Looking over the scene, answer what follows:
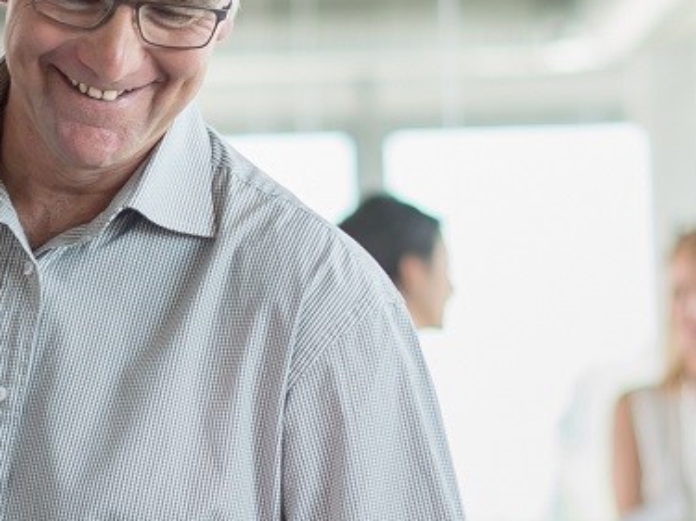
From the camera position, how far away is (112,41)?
1780 mm

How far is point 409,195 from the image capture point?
19.4 ft

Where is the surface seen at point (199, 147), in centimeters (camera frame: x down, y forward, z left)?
(-8, 200, 10)

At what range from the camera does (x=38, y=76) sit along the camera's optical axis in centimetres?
184

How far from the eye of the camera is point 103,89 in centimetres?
182

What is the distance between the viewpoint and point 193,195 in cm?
196

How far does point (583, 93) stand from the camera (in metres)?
6.01

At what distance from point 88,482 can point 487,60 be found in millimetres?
4171

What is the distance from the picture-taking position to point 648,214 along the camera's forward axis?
595cm

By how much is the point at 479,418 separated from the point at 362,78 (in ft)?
2.37

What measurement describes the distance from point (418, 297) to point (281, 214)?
109 inches

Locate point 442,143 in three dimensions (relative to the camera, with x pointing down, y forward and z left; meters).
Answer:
(-0.23, 5.95, -0.19)

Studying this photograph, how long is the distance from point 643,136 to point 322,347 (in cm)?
413

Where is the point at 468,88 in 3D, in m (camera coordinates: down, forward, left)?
(-0.35, 6.00, -0.24)

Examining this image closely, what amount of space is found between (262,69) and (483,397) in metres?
0.79

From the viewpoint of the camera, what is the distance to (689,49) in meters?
6.00

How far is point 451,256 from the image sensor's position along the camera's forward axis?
5865 mm

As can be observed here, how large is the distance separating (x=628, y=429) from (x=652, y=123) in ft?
2.07
